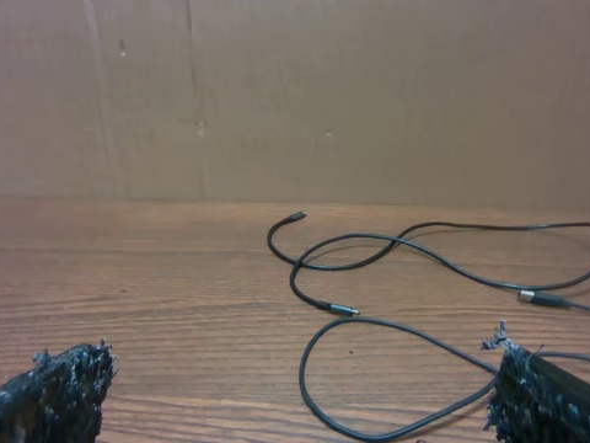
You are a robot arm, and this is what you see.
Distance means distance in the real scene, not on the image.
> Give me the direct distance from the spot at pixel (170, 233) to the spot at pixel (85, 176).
About 21.1 centimeters.
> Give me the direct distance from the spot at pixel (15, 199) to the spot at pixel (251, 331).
About 52.0 centimeters.
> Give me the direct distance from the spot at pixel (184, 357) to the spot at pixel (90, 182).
About 42.6 centimeters.
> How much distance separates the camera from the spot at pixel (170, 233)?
About 54.9 centimeters.
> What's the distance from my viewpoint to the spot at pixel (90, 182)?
About 65.0 centimeters.
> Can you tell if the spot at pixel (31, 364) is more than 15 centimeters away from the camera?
Yes.
